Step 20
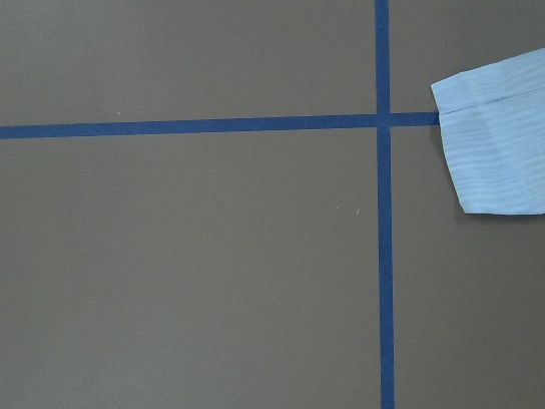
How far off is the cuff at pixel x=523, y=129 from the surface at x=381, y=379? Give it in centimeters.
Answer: Just about 21.1 cm.
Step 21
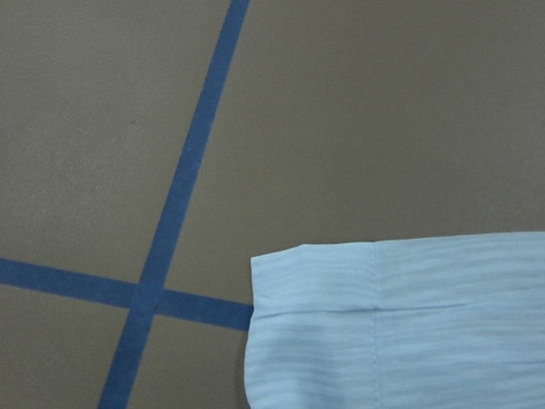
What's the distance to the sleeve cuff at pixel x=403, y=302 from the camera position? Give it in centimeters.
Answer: Depth: 17.7 cm.
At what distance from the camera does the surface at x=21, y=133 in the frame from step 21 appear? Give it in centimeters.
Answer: Approximately 21.9 cm.
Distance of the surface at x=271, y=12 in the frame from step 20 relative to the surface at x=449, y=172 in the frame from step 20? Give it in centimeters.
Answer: Estimated: 17.8 cm.
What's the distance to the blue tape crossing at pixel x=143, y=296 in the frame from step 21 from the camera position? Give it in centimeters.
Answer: 18.3 cm, roughly.
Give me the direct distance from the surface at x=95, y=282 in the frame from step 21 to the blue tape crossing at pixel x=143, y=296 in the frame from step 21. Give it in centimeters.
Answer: Straight line: 2.1 cm.
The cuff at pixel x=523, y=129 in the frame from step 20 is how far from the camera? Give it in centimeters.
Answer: It's 33.5 cm away.
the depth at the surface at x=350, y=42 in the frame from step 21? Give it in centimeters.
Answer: Approximately 24.0 cm.
